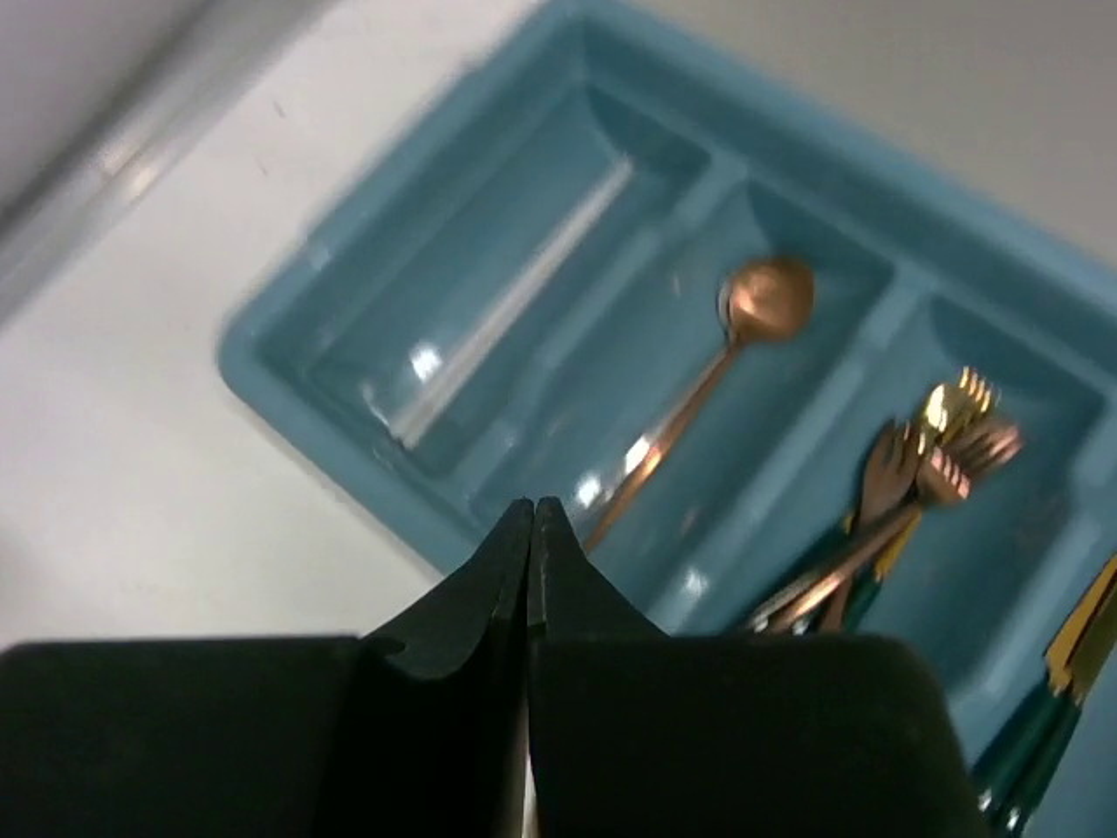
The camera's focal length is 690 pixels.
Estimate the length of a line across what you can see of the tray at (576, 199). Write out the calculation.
True span ≈ 43.5 cm
Opposite edges: (356, 186), (1082, 589)
Span in the image = √((1082 − 356)² + (589 − 186)²) = 830 px
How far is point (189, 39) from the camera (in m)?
0.524
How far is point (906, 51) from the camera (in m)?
0.435
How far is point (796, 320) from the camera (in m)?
0.392
